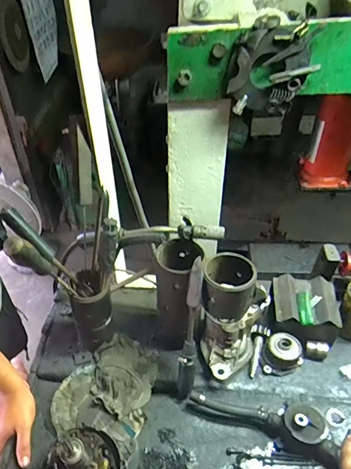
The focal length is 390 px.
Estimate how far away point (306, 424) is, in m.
0.63
